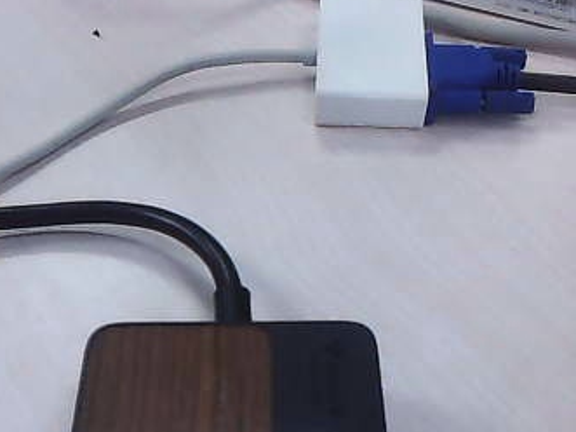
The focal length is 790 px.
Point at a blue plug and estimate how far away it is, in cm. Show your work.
Location: (474, 79)
Endpoints: (429, 77), (518, 79)
Span in pixels = √((518 - 429)² + (79 - 77)²) = 89 px
Physical span ≈ 3.2 cm
Distance from the camera = focal length · physical span / span in pixels = 790 · 3.2 / 89 = 28.4 cm
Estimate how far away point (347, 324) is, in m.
0.192
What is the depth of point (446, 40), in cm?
31.0
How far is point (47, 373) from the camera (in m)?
0.221
